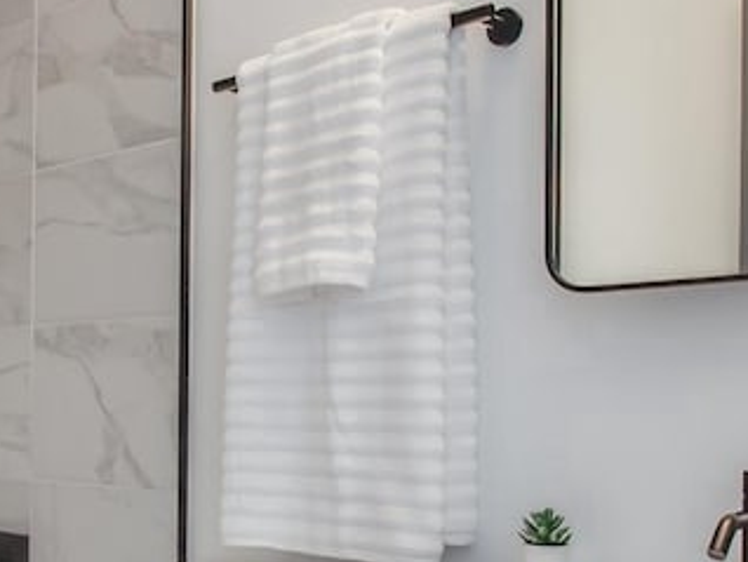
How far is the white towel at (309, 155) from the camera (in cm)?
144.4
